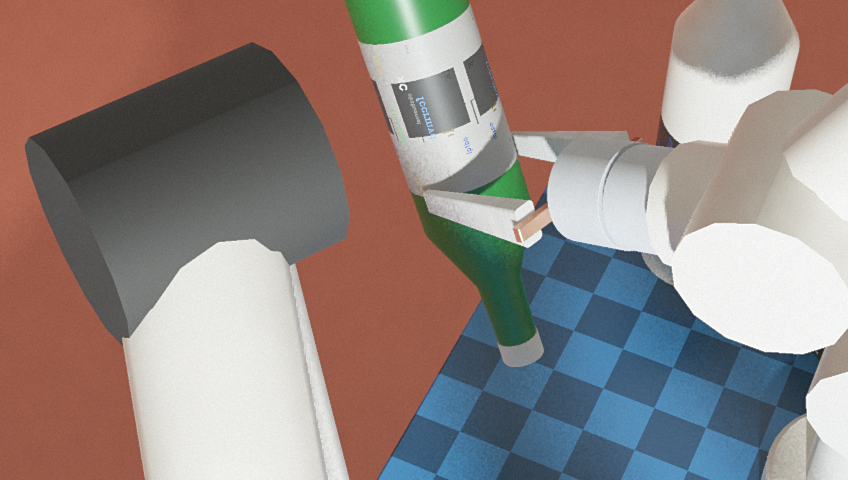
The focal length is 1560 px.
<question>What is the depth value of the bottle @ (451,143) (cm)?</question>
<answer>Around 100.0 cm.</answer>
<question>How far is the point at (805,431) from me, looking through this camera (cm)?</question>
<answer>Around 112.2 cm.</answer>
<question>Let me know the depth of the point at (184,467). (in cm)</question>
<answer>Around 52.4 cm.</answer>
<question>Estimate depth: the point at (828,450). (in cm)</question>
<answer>Around 104.4 cm.</answer>
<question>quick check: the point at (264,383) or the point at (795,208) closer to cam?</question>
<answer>The point at (264,383).</answer>
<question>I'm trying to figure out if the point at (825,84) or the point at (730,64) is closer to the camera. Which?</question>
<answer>The point at (730,64).</answer>
